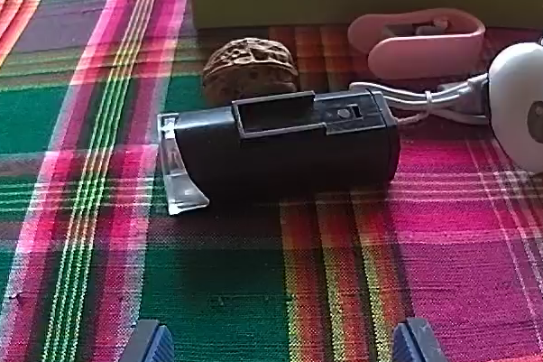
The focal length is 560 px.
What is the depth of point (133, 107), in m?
0.188
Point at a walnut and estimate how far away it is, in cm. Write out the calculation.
Pixel: (249, 66)
Edge pixels: (201, 77), (292, 60)
Apparent size = √((292 - 201)² + (77 - 60)²) = 93 px
Actual size ≈ 2.9 cm
Distance = focal length × actual size / apparent size = 560 × 2.9 / 93 = 17.5 cm
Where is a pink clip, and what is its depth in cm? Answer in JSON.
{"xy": [435, 41], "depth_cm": 19.0}
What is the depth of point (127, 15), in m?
0.231
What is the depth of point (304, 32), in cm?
21.7
